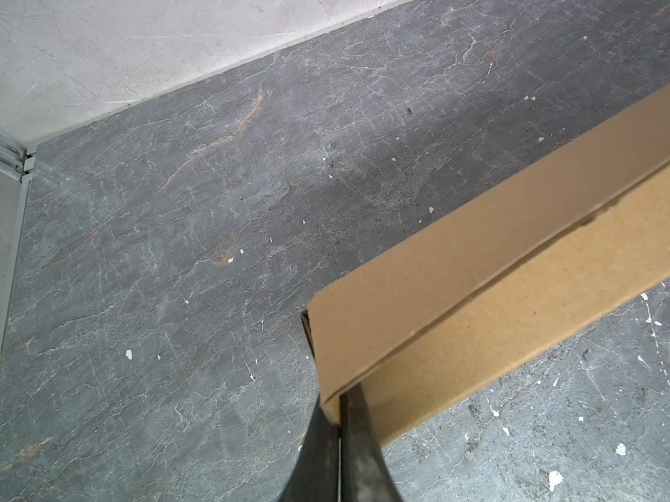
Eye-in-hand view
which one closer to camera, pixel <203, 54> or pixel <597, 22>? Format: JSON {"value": "pixel <597, 22>"}
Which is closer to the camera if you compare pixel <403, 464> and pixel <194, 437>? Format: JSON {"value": "pixel <403, 464>"}
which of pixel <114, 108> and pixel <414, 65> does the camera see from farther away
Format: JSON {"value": "pixel <114, 108>"}
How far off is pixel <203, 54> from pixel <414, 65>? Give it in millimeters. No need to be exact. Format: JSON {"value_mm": 296}
